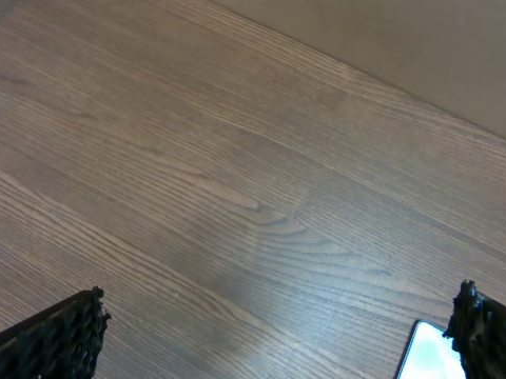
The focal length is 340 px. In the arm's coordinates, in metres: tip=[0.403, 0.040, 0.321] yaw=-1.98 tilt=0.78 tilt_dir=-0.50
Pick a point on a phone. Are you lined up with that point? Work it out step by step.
Phone: pixel (431, 362)
Where the gripper would land, going straight down: (241, 304)
Error right in the picture ≈ 0.220 m
Error up in the picture ≈ -0.064 m
Picture right, in the arm's axes = (cos(yaw), sin(yaw)) = (cos(-1.98), sin(-1.98)) = (-0.398, -0.917)
Picture up, in the arm's axes = (-sin(yaw), cos(yaw)) = (0.917, -0.398)
Move = error right × picture right + error up × picture up = 0.220 × (-0.398, -0.917) + (-0.064) × (0.917, -0.398) = (-0.146, -0.176) m
Goal = tip + move = (0.403, 0.040) + (-0.146, -0.176) = (0.257, -0.136) m
Distance to move = √((-0.146)² + (-0.176)²) = 0.229 m
Lined up (within 0.02 m)? 0.229 ≥ 0.02, so no
